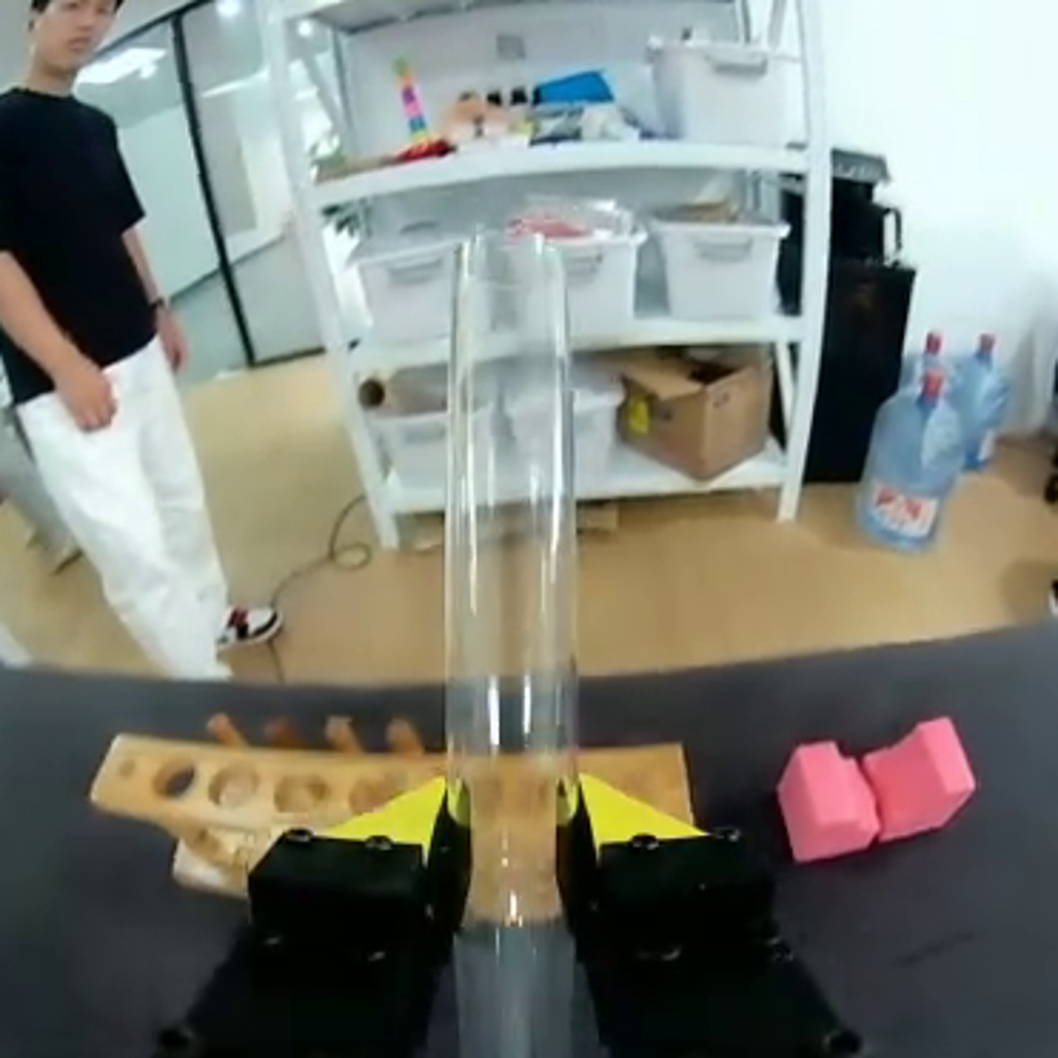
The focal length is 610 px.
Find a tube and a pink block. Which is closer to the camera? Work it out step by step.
Tube: at (514, 691), depth: about 10.1 cm
Pink block: at (831, 811), depth: about 21.7 cm
Compare the depths: 10.1 < 21.7
Closer to the camera: tube
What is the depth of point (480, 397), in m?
0.11
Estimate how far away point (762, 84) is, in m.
0.88
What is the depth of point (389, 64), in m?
1.18
